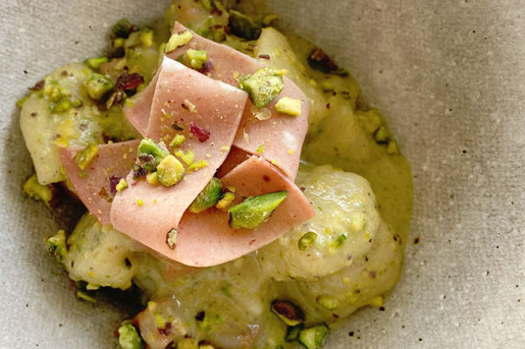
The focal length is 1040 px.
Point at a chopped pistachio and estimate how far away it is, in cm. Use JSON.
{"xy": [255, 210], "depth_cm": 24.4}
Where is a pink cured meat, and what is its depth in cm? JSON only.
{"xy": [214, 223], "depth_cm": 25.1}
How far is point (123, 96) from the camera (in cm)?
27.1
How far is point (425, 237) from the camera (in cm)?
26.7
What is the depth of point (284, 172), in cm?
24.7
